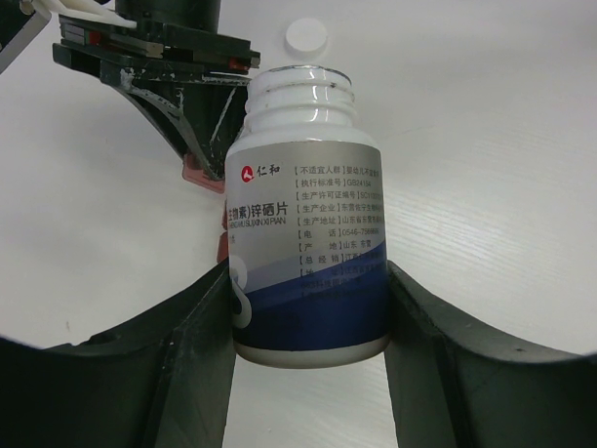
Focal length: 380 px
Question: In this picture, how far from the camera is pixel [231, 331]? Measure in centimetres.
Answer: ~12.2 cm

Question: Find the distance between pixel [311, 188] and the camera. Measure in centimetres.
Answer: ~10.1 cm

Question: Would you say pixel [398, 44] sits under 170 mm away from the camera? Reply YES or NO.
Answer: NO

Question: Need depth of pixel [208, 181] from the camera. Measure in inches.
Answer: ~11.4 in

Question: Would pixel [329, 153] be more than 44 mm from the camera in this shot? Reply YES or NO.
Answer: YES

